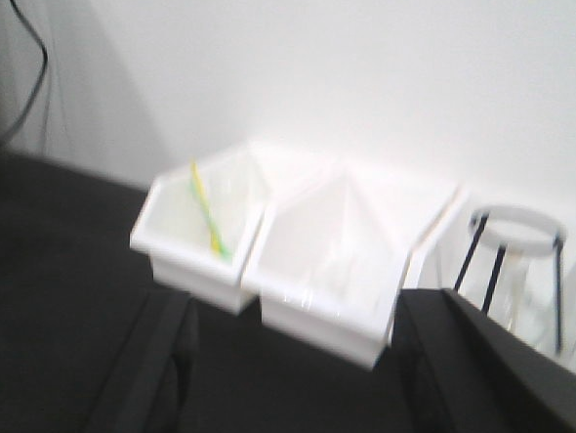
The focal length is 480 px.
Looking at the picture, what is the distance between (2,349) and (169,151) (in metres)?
0.422

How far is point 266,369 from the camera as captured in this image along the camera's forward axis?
1.507 feet

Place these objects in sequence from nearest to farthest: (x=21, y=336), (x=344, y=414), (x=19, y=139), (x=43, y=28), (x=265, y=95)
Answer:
(x=344, y=414), (x=21, y=336), (x=265, y=95), (x=43, y=28), (x=19, y=139)

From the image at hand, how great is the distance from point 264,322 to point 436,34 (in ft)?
1.231

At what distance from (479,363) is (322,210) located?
51.2cm

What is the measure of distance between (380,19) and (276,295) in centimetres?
34.8

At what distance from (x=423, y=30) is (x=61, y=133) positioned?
72.3cm

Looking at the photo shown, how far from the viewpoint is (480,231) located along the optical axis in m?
0.493

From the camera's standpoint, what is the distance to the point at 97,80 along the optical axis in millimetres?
850

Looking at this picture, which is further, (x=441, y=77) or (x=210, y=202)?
(x=210, y=202)

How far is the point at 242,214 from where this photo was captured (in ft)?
2.174

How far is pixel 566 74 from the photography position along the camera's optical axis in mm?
492

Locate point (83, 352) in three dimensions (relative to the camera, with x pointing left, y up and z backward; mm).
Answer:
(196, -130, -475)

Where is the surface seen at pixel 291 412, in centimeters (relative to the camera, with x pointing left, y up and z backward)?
(-0.3, -16.3, -41.2)

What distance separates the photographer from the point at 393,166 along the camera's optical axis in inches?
24.47

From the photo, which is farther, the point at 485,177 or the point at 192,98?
the point at 192,98

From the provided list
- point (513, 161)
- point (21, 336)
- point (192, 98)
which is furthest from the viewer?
point (192, 98)

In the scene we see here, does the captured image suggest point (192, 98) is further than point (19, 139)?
No

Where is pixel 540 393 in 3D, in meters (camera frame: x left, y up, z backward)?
(-0.036, -0.025, -0.071)

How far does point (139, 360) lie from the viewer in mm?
91

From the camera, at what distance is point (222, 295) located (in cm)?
54.4

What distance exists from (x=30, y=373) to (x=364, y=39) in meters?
0.504

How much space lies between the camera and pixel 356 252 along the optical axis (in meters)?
0.660
